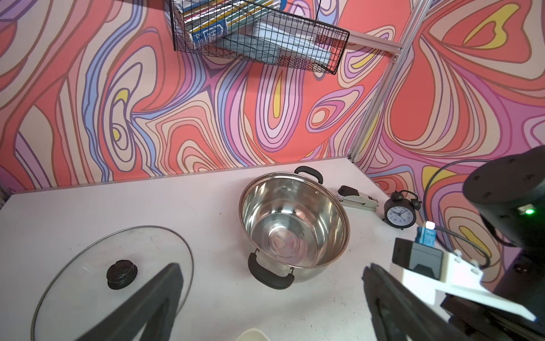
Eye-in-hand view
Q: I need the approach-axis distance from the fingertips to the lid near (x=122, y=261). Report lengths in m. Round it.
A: approx. 0.19 m
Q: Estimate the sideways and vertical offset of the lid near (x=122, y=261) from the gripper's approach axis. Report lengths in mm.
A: 290 mm left, 226 mm down
